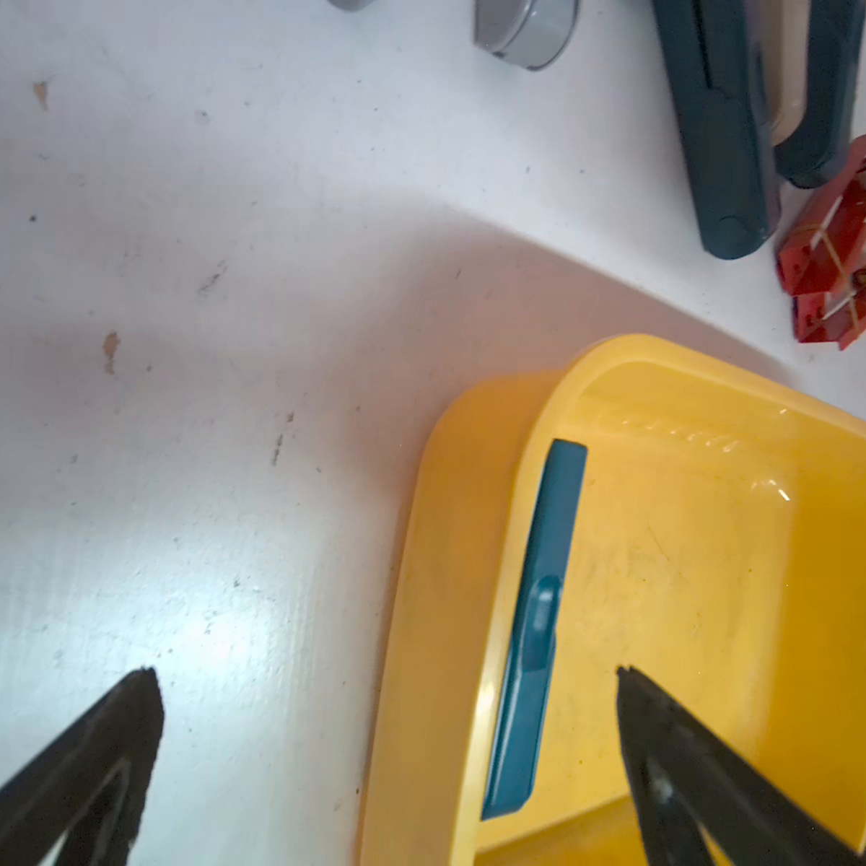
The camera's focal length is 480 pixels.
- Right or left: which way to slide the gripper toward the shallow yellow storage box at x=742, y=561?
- Right.
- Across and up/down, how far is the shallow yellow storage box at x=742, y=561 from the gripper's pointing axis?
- Go 0.242 metres to the right and 0.134 metres down.
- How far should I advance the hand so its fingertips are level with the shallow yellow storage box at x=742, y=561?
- That'd be 0.188 metres.
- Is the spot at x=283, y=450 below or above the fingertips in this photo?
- The spot at x=283, y=450 appears above the fingertips in the photo.
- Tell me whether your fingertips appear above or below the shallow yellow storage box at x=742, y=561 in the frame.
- The fingertips appear below the shallow yellow storage box at x=742, y=561 in the frame.
